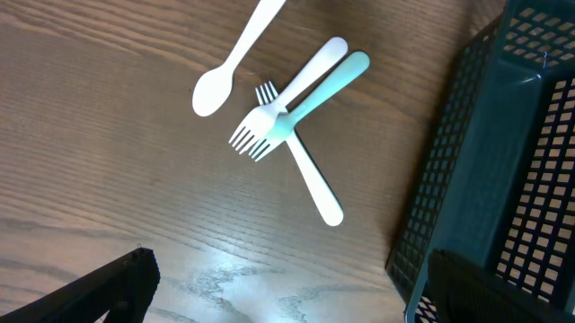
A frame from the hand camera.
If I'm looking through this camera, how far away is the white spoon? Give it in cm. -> 29.5 centimeters
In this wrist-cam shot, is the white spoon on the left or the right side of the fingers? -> left
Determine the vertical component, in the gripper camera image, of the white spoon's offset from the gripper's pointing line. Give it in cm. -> up by 0.8 centimeters
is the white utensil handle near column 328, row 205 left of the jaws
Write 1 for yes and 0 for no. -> 0
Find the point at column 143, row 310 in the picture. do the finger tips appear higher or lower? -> higher
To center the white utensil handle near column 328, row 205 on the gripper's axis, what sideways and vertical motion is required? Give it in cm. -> right by 4.1 centimeters, down by 10.3 centimeters
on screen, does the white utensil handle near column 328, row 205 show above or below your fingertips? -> above
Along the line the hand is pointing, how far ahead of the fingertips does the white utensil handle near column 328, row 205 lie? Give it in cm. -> 18.3 centimeters
